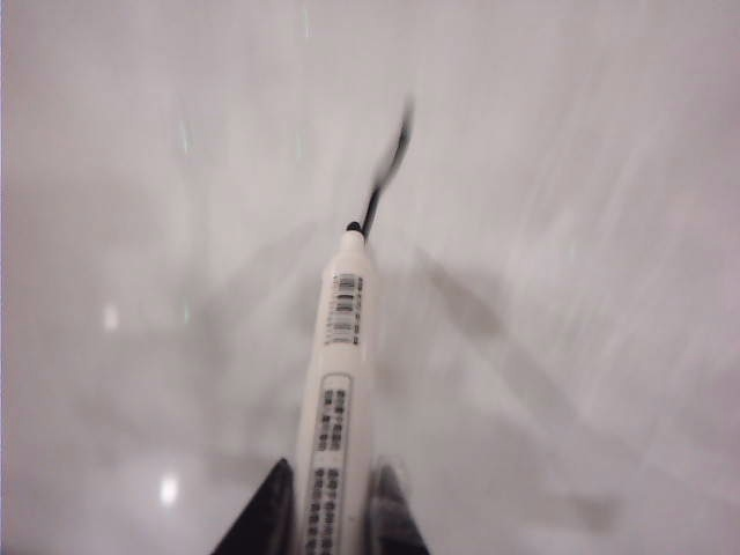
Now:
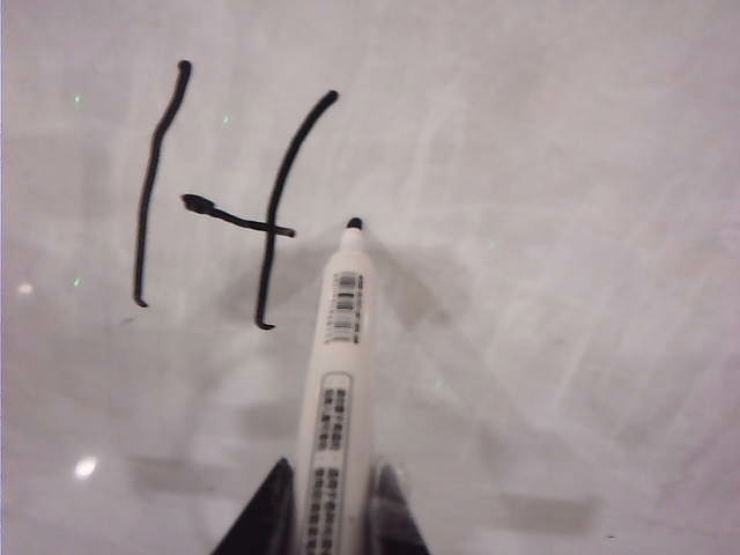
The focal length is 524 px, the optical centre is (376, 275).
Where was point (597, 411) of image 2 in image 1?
out of view
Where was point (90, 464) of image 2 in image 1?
hidden
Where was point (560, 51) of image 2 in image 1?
out of view
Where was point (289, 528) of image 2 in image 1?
on the gripper
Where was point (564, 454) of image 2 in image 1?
out of view
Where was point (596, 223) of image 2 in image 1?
out of view
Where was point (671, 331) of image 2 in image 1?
out of view
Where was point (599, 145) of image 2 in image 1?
out of view
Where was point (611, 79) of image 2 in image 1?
out of view
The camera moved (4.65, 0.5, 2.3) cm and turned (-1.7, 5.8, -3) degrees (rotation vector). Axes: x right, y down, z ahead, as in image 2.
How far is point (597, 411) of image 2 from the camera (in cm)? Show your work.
Same point in image 1: out of view, so can't triangulate
Depth by eye ≈ 17.8 cm
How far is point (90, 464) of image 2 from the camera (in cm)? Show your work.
Same point in image 1: hidden, so can't triangulate
Depth by eye ≈ 22.3 cm
